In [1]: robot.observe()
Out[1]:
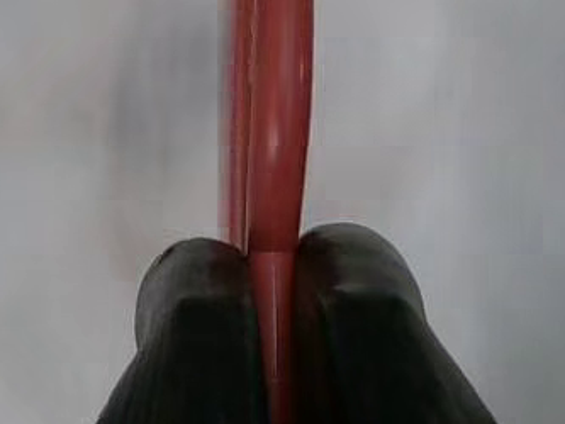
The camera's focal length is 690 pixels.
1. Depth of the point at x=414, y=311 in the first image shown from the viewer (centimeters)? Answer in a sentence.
Its depth is about 7.3 centimeters.
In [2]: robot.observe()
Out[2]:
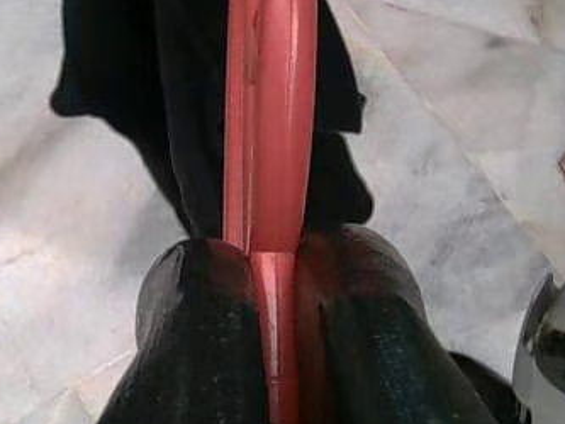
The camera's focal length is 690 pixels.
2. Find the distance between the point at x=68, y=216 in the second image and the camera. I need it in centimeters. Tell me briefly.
About 87.2 centimeters from the camera.
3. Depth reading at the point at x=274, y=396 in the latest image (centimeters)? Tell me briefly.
About 8.2 centimeters.
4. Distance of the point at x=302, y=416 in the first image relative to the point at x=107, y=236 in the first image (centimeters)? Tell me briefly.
Close to 64.8 centimeters.
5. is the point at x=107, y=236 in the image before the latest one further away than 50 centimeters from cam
Yep
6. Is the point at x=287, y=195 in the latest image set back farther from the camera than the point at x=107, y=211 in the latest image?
Nope
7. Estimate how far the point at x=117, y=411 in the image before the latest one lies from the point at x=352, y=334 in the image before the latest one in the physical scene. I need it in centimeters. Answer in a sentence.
The distance is about 2.4 centimeters.
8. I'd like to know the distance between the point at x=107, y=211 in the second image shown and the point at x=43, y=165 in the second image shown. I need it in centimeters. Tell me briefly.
Looks like 11.3 centimeters.
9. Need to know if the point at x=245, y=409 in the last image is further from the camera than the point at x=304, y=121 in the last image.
Nope
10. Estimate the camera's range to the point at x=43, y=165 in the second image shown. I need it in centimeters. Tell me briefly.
About 89.6 centimeters from the camera.
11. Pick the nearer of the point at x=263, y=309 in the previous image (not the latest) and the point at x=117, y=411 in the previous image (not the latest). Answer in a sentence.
It looks like the point at x=117, y=411 in the previous image (not the latest) is nearer.
